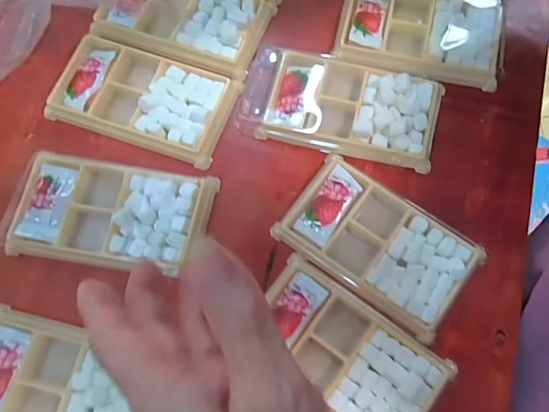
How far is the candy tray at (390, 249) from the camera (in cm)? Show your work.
Edges: (300, 194), (456, 298)
Real span ≈ 13.5 cm
Span in the image = √((456 - 300)² + (298 - 194)²) = 187 px
Focal length ≈ 380 px
Depth = focal length · real span / span in the image = 380 · 13.5 / 187 = 27.4 cm
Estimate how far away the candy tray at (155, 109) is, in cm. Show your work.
Edges: (60, 75), (224, 130)
Real span ≈ 13.6 cm
Span in the image = √((224 - 60)² + (130 - 75)²) = 173 px
Depth = focal length · real span / span in the image = 380 · 13.6 / 173 = 29.9 cm
